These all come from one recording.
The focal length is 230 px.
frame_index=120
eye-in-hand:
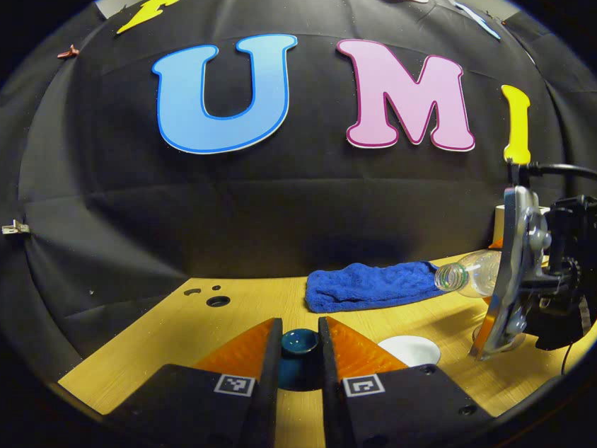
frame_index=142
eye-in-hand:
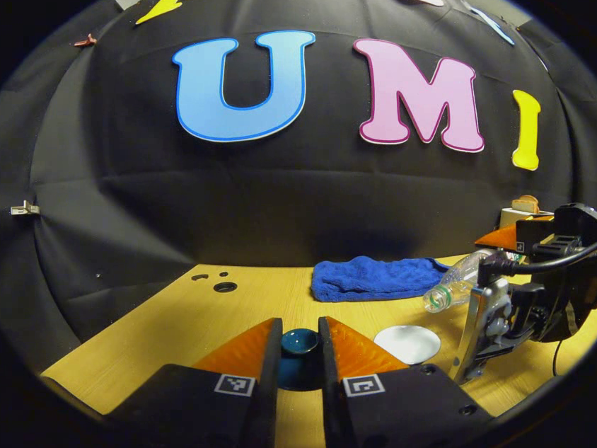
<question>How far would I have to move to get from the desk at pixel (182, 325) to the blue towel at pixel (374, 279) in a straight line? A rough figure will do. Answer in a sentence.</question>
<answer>The actual distance between the desk at pixel (182, 325) and the blue towel at pixel (374, 279) is close to 39 cm.</answer>
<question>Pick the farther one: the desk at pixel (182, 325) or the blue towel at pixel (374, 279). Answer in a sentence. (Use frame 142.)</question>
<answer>For the desk at pixel (182, 325) versus the blue towel at pixel (374, 279), the deeper object is the blue towel.</answer>
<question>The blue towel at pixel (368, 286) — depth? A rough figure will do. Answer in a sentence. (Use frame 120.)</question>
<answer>Along the camera's viewing axis, the blue towel at pixel (368, 286) is 45 cm out.</answer>
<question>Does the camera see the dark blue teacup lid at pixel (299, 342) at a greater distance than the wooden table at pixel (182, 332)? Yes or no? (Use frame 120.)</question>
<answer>No</answer>
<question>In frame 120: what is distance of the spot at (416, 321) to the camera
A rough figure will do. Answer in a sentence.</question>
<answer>The z-distance from the camera to the spot at (416, 321) is 31 cm.</answer>
